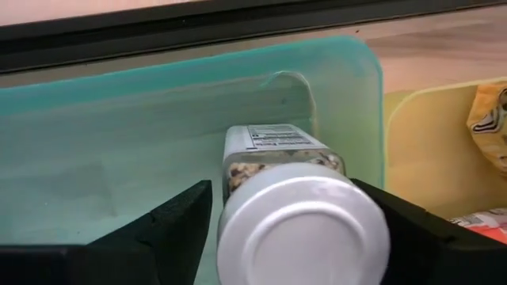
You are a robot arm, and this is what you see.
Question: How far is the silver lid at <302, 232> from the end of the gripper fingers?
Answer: 1.8 in

